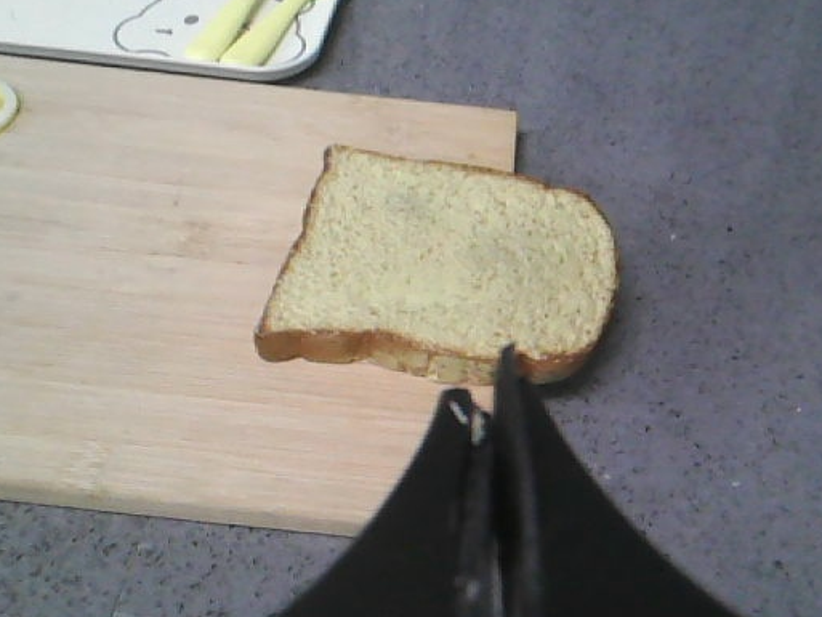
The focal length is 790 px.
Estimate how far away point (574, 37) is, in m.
0.524
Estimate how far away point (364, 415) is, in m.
0.308
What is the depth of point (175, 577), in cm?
27.7
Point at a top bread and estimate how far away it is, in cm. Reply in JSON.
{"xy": [425, 265], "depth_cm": 33.8}
